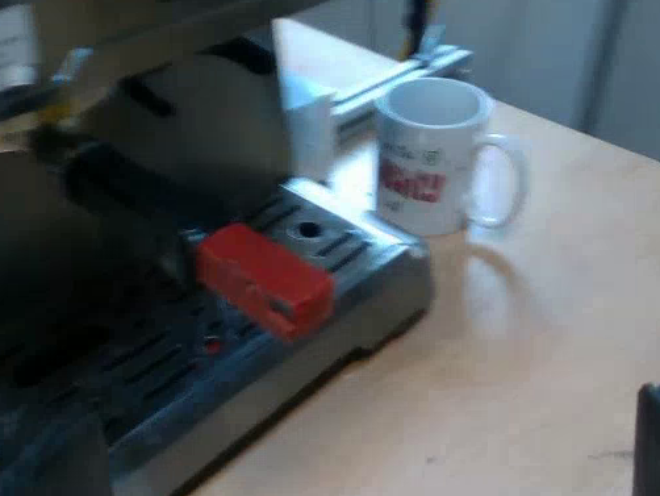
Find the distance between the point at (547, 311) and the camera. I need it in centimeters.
53.6
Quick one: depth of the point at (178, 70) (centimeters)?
44.7
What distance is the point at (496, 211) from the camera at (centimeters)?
63.8
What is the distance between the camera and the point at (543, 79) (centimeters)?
153.0
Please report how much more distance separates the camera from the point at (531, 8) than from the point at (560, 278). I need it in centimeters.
92.1
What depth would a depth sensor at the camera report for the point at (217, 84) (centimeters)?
47.9
